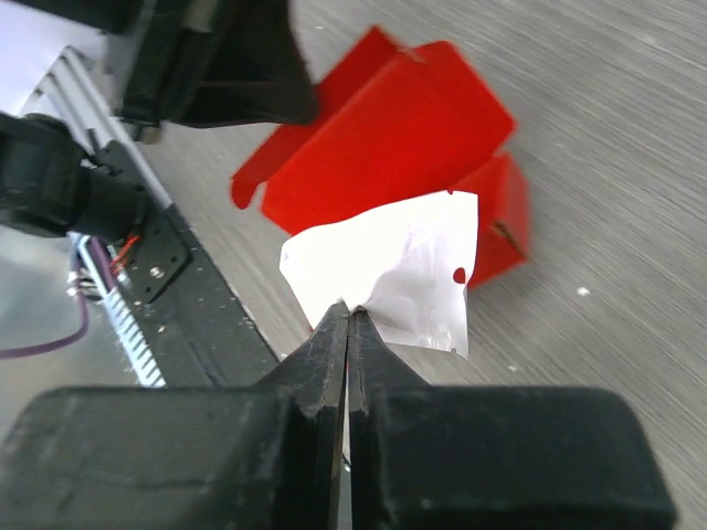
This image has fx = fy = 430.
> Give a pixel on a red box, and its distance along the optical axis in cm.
column 387, row 138, 23.9 centimetres
